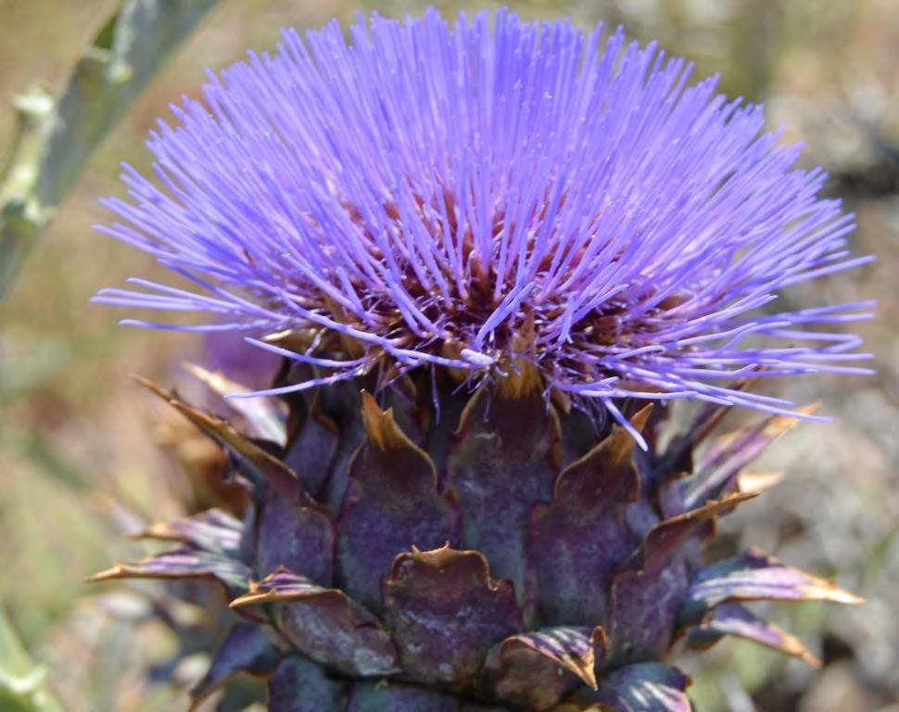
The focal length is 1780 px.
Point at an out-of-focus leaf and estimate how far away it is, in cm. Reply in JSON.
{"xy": [756, 585], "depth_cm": 17.0}
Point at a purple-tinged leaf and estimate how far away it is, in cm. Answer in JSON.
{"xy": [585, 532], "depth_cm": 16.5}
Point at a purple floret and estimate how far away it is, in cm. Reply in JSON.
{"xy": [496, 210], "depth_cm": 16.9}
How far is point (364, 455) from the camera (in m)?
0.165
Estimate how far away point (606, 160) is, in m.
0.166
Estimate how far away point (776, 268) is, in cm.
17.1
